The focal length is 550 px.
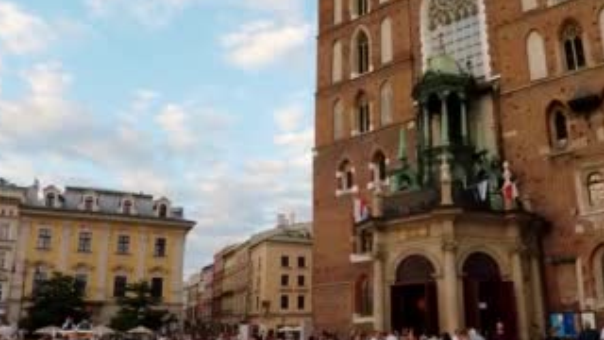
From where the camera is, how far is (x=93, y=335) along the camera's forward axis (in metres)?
34.3

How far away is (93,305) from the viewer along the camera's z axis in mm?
52538

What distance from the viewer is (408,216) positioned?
21095 mm

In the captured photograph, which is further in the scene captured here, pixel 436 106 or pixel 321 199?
pixel 321 199

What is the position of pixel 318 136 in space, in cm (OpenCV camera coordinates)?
(108, -189, 3262)

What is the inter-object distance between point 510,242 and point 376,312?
5966 millimetres

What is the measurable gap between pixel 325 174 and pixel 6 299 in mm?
36198

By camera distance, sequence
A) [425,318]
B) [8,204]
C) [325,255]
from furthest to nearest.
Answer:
[8,204] > [325,255] > [425,318]

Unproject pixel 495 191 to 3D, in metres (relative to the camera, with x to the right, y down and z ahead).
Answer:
(8.33, 0.90, 22.66)

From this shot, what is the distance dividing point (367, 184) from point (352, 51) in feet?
27.8

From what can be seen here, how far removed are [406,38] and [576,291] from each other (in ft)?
53.8

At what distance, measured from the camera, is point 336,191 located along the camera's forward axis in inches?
1196

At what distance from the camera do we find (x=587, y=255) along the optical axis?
2086cm

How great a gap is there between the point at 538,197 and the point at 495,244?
13.4 ft

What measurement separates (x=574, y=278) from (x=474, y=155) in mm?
6937

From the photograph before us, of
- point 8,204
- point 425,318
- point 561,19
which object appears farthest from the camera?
point 8,204

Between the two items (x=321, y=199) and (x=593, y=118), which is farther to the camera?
(x=321, y=199)

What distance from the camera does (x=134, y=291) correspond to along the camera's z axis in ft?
155

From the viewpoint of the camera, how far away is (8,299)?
52713mm

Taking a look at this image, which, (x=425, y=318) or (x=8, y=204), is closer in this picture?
(x=425, y=318)

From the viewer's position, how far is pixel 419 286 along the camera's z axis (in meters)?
20.5

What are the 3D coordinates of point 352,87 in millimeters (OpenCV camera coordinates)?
(2997, -4676, 31913)

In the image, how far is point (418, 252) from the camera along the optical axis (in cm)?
2064
